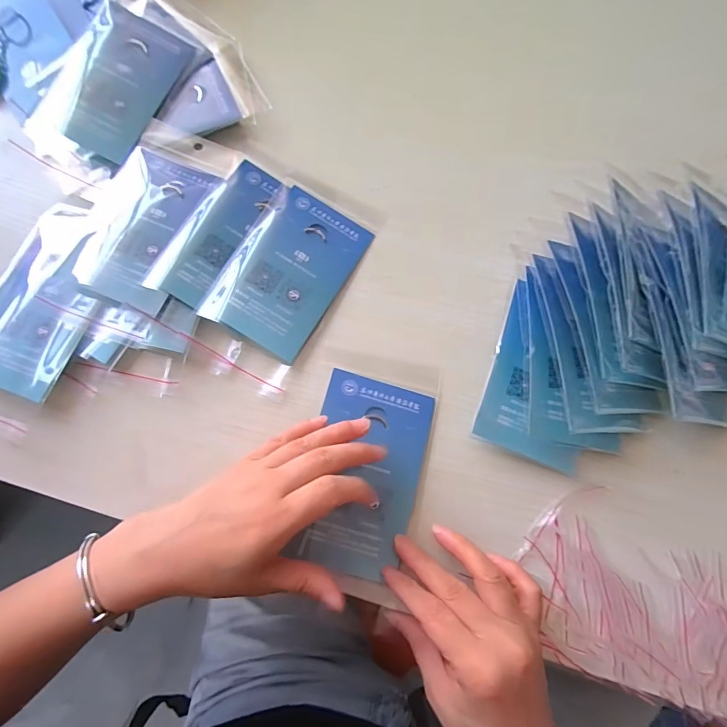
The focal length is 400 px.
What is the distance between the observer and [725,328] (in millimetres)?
306

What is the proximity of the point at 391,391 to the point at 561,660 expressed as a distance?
0.208m

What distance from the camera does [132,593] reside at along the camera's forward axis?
211mm

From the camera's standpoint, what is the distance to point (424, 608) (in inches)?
8.86

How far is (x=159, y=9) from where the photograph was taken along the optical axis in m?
0.391

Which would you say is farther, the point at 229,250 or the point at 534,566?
the point at 229,250

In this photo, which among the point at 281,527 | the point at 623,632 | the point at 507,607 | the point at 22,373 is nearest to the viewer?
the point at 281,527

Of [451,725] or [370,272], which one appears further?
[370,272]

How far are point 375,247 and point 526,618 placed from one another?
0.951 feet

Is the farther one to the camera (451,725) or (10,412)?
(10,412)

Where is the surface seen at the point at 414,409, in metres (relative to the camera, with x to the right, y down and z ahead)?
(0.038, 0.035, 0.303)

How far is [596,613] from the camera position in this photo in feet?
0.860

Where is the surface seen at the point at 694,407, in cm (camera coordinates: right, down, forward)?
(22.6, 3.2, 28.9)

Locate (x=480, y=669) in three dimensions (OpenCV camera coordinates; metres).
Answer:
(0.061, 0.161, 0.201)

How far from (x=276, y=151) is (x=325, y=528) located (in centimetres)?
31.6

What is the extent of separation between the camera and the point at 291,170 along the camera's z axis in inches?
14.11

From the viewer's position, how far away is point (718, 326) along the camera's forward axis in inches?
12.03

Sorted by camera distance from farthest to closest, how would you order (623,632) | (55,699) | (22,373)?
(55,699) → (22,373) → (623,632)

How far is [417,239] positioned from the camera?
1.179 ft

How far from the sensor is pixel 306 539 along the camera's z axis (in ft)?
0.865

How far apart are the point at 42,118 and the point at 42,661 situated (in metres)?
0.412

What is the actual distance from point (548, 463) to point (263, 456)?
199 mm

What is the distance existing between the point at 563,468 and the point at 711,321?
0.148 meters
